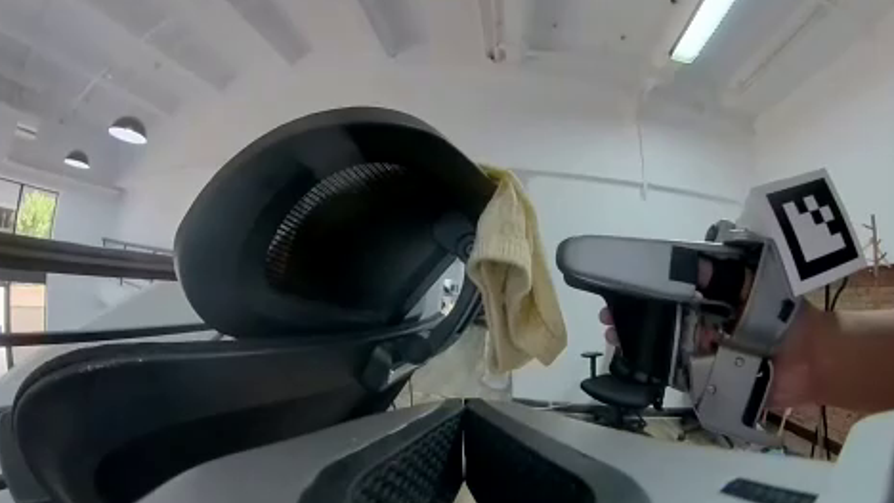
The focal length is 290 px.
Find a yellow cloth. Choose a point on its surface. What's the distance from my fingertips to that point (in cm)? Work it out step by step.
Where the fingertips would meet: at (480, 393), depth ≈ 11.0 cm
Yellow cloth: at (509, 266), depth ≈ 18.9 cm
Ahead = object depth - fingertip depth = 18.9 - 11.0 = 7.9 cm
Right of the fingertips ≈ 2.4 cm
Down from the fingertips ≈ -4.9 cm
Total distance = √(ahead² + right² + down²) = √(7.9² + 2.4² + (-4.9)²) = 9.6 cm
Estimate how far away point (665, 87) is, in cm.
237.0
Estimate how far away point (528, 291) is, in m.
0.203
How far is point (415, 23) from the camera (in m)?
2.550
